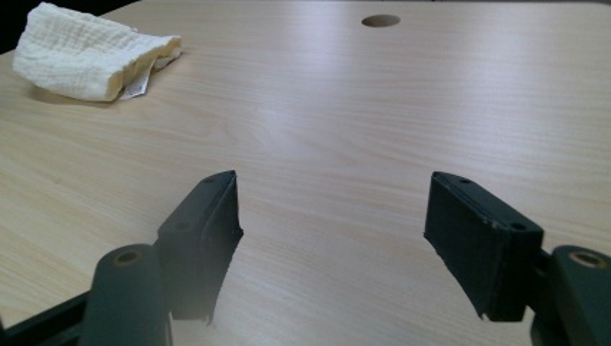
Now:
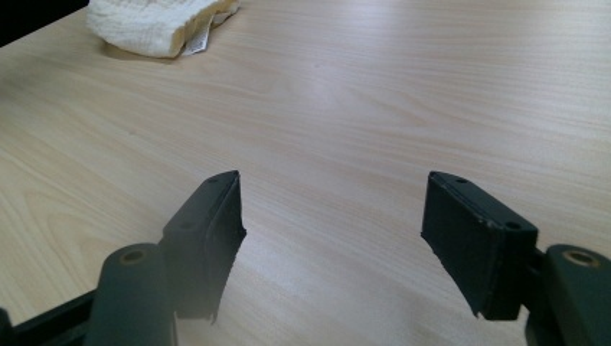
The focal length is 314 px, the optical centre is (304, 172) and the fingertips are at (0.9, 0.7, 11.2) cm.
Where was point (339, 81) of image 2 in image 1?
[278, 124]
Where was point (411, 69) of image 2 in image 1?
[344, 112]
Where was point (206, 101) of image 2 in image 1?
[142, 146]
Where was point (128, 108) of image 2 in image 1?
[56, 155]
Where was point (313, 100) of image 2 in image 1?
[252, 143]
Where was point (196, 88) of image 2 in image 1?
[133, 133]
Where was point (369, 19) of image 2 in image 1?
[306, 65]
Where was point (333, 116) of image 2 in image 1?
[271, 158]
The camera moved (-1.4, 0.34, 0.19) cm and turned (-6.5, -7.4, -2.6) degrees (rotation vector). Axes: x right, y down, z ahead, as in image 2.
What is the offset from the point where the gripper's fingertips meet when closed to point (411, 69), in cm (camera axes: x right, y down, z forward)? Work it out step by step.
In image 1: (344, 112)
Lens distortion: small
Corrected for the turn = (344, 112) rotated by (6.5, 7.4, 2.6) degrees = (392, 75)
Shift in x = 392 - 411 = -19 px
Pixels from centre = 392 - 304 = 88 px
Depth = (focal length * move right - pixels from centre * move ahead) / shift = (314 * (-1.4) - 88 * 0.19) / (-19) = (-439.6 - 16.72) / (-19) = -456.32 / (-19) = 24.0 cm
Right of the camera = (x - centre x) * depth / focal length = (411 - 304) * 24.0 / 314 = 8.2 cm
Down from the camera = (y - centre y) * depth / focal length = (69 - 172) * 24.0 / 314 = -7.9 cm
From the fingertips = (right, down, depth) - fingertips = (8.2, -7.9, 24.0) - (0.9, 0.7, 11.2) = (7.3, -8.6, 12.8) cm
Between the fingers? no
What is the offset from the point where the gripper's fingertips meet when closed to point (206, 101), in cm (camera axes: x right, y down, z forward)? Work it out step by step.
In image 1: (142, 146)
Lens distortion: small
Corrected for the turn = (142, 146) rotated by (6.5, 7.4, 2.6) degrees = (190, 106)
Shift in x = 190 - 206 = -16 px
Pixels from centre = 190 - 304 = -114 px
Depth = (focal length * move right - pixels from centre * move ahead) / shift = (314 * (-1.4) - (-114) * 0.19) / (-16) = (-439.6 - (-21.66)) / (-16) = -417.94 / (-16) = 26.1 cm
Right of the camera: about -8.3 cm
Down from the camera: about -5.9 cm
From the fingertips = (right, down, depth) - fingertips = (-8.3, -5.9, 26.1) - (0.9, 0.7, 11.2) = (-9.2, -6.6, 14.9) cm
Between the fingers? no
